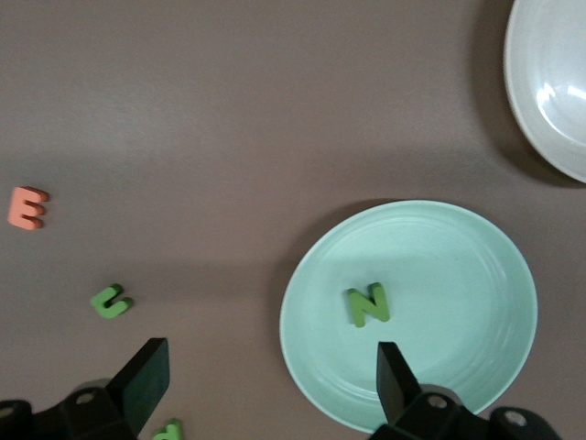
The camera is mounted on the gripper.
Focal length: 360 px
Does a rightward nudge carry the beige plate seen at (550, 82) toward the centre or away from the centre of the image?
away from the centre
Compared with the right side of the image, does the left side show less or more of the beige plate seen at (550, 82)?
less
